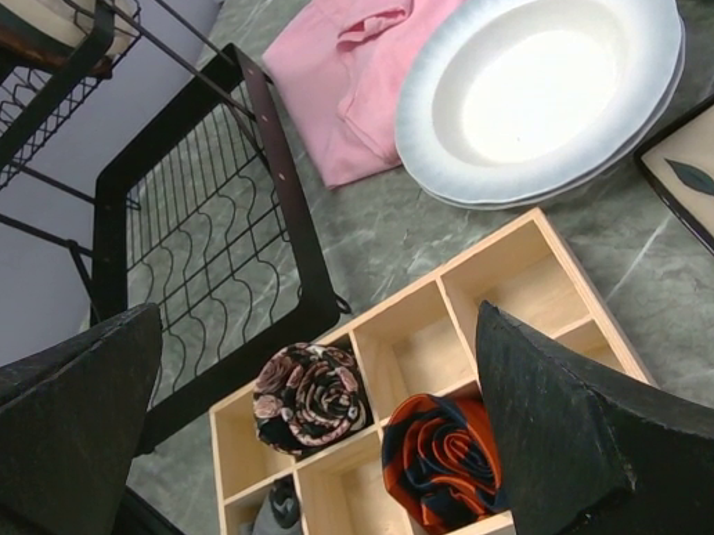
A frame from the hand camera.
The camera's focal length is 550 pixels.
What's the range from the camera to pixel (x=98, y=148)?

About 797mm

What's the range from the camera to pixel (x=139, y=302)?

About 639mm

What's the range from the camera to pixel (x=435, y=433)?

About 339mm

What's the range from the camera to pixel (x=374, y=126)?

About 506mm

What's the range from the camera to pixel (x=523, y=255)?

About 372mm

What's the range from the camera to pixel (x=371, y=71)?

About 538mm

